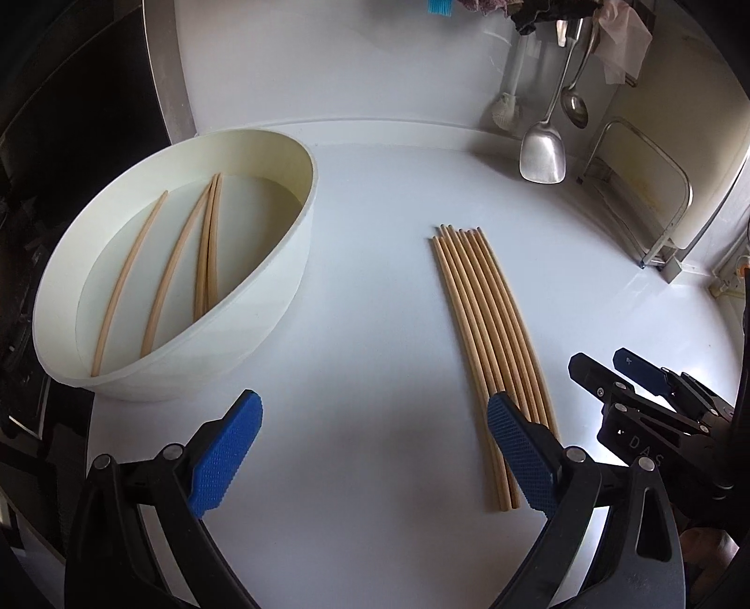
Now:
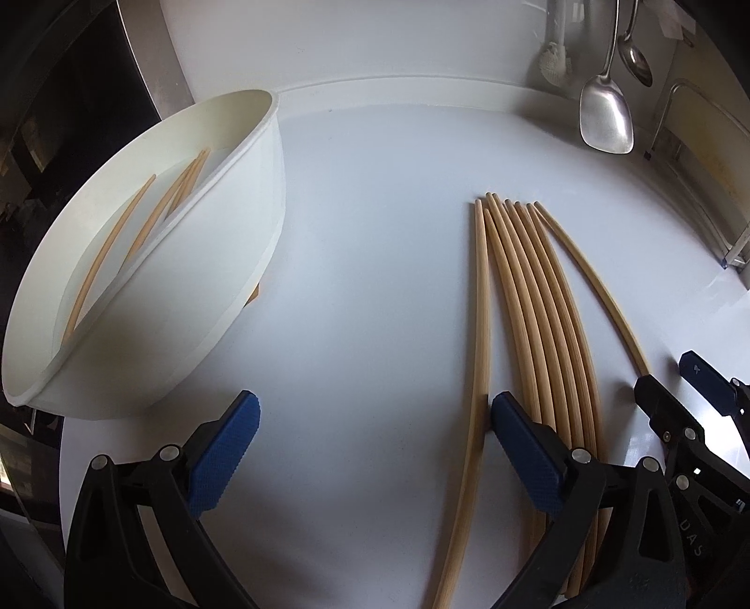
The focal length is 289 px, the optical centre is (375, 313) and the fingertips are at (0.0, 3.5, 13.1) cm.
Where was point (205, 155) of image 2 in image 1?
[220, 179]
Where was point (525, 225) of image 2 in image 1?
[473, 248]
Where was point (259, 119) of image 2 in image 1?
[276, 157]
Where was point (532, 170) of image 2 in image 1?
[478, 204]
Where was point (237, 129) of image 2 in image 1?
[249, 160]
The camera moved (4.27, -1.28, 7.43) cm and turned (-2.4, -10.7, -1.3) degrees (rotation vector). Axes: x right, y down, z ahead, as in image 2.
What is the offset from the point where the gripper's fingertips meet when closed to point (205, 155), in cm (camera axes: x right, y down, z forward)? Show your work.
Match in image 1: (220, 179)
Lens distortion: too large to triangulate
Depth: about 21.0 cm
Right of the camera: about -16.2 cm
Down from the camera: about -15.1 cm
From the fingertips = (right, down, depth) - fingertips = (-16.2, -15.1, 21.0) - (0.0, 3.5, 13.1) = (-16.2, -18.6, 7.9) cm
Between the fingers? no
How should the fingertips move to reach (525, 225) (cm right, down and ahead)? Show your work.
Match in image 1: (473, 248)
Lens distortion: too large to triangulate
Depth: about 16.4 cm
Right of the camera: about 9.8 cm
Down from the camera: about -5.8 cm
From the fingertips = (right, down, depth) - fingertips = (9.8, -5.8, 16.4) - (0.0, 3.5, 13.1) = (9.8, -9.3, 3.3) cm
Between the fingers? no
